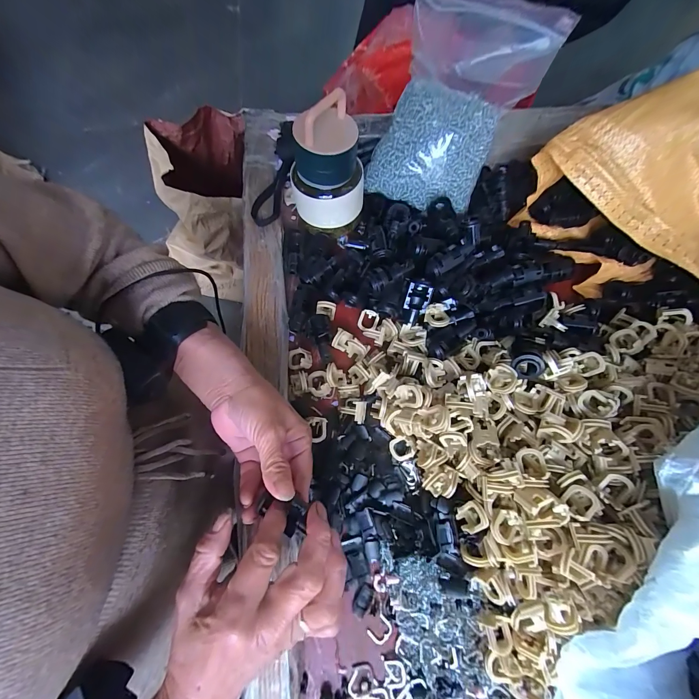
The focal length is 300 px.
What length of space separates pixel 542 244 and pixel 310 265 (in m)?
0.279

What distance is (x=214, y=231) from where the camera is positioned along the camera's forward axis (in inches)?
25.26

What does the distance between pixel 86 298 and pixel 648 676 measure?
576mm

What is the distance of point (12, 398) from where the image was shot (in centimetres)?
15.2

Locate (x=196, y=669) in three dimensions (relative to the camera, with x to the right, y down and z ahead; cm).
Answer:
(-8.9, 18.6, 17.7)

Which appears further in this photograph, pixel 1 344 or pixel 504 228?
pixel 504 228

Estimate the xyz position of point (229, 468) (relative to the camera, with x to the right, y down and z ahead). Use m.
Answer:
(-0.144, 0.143, 0.366)

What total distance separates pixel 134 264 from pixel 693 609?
459 millimetres

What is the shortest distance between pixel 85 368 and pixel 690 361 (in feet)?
1.630

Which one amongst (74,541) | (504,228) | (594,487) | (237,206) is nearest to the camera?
(74,541)

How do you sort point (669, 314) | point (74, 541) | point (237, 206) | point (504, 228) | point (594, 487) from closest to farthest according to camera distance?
point (74, 541)
point (594, 487)
point (669, 314)
point (504, 228)
point (237, 206)

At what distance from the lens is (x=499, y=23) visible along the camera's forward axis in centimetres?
30.6

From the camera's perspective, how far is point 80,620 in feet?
0.512

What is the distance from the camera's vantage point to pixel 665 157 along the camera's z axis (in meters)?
0.294

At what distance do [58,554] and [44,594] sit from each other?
15mm

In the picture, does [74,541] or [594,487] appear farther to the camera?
[594,487]

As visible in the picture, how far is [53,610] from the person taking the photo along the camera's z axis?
0.143 meters

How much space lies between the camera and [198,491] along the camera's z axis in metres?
0.302

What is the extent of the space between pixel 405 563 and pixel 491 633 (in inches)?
3.15

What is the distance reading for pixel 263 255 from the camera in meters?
0.351

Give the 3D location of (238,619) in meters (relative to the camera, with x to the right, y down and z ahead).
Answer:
(-0.063, 0.153, 0.172)

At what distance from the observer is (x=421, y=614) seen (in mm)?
262

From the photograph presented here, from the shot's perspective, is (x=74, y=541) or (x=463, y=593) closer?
(x=74, y=541)
